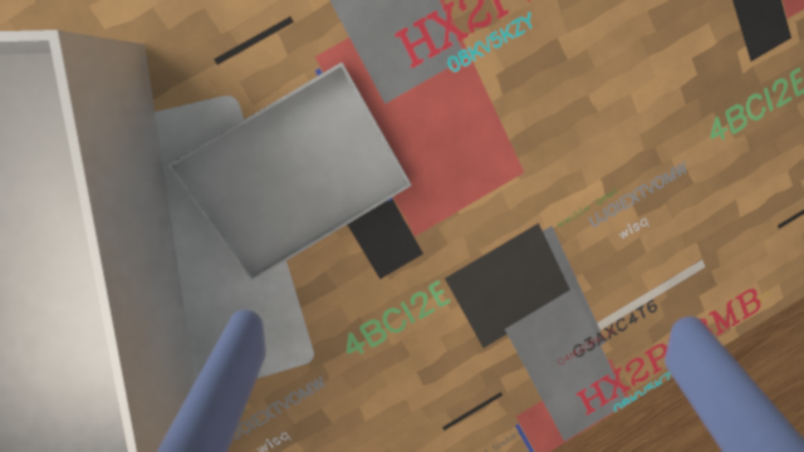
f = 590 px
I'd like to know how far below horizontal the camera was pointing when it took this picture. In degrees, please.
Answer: 71
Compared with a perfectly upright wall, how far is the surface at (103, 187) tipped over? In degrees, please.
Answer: 0
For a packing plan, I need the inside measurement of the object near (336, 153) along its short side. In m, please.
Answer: 0.096
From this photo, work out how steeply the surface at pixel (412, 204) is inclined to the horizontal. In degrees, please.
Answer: 0
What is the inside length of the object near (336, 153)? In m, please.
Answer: 0.133
